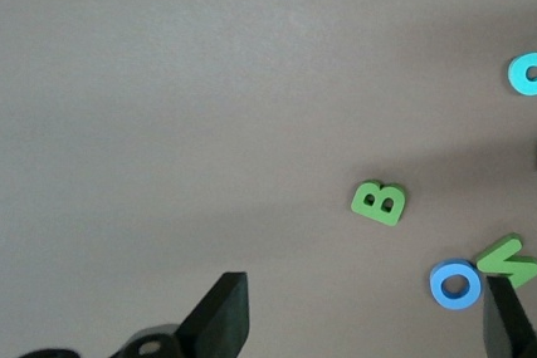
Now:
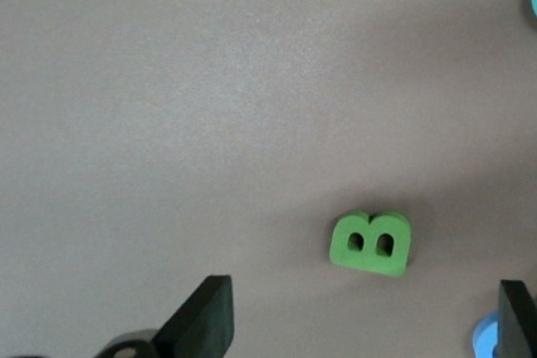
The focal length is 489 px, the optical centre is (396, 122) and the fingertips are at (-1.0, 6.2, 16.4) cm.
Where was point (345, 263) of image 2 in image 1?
[360, 211]
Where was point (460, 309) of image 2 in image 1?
[426, 254]
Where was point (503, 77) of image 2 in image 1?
[482, 114]
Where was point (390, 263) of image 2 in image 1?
[388, 217]
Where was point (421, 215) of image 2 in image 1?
[413, 189]
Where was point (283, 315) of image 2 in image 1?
[311, 238]
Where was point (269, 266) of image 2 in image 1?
[307, 206]
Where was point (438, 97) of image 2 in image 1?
[438, 118]
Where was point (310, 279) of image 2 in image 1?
[333, 218]
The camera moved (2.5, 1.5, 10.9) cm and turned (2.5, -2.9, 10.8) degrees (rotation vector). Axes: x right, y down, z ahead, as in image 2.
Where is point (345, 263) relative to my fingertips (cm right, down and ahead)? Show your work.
Match in image 1: (360, 211)
Lens distortion: small
With the camera's turn undone = (360, 211) rotated by (-2.5, 2.9, -10.8) degrees = (404, 236)
Parallax in x = 404 − 345 = 59 px
Pixels from centre = 404 − 396 = 8 px
Depth = (focal length × move right − pixels from centre × move ahead) ÷ parallax = (489 × 2.5 − 8 × 10.9) ÷ 59 = (1222.5 − 87.2) ÷ 59 = 1135.3 ÷ 59 = 19.2 cm
Right of the camera = (x − centre x) × depth ÷ focal length = (345 − 396) × 19.2 ÷ 489 = -2.0 cm
Down from the camera = (y − centre y) × depth ÷ focal length = (263 − 122) × 19.2 ÷ 489 = 5.5 cm
From the fingertips = (right, down, depth) − fingertips = (-2.0, 5.5, 19.2) − (-1.0, 6.2, 16.4) = (-1.0, -0.7, 2.8) cm
If I closed now, would that point be between the fingertips? no
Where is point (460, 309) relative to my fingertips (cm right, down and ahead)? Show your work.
Match in image 1: (426, 254)
Lens distortion: small
With the camera's turn undone = (426, 254) rotated by (-2.5, 2.9, -10.8) degrees = (478, 267)
Parallax in y = 267 − 309 = -42 px
Pixels from centre = 267 − 122 = 145 px
Depth = (focal length × move down − pixels from centre × move ahead) ÷ parallax = (489 × 1.5 − 145 × 10.9) ÷ (-42) = (733.5 − 1580.5) ÷ (-42) = -847 ÷ (-42) = 20.2 cm
Right of the camera = (x − centre x) × depth ÷ focal length = (460 − 396) × 20.2 ÷ 489 = 2.6 cm
Down from the camera = (y − centre y) × depth ÷ focal length = (309 − 122) × 20.2 ÷ 489 = 7.7 cm
From the fingertips = (right, down, depth) − fingertips = (2.6, 7.7, 20.2) − (-1.0, 6.2, 16.4) = (3.6, 1.5, 3.8) cm
If I closed now, would that point be between the fingertips? no
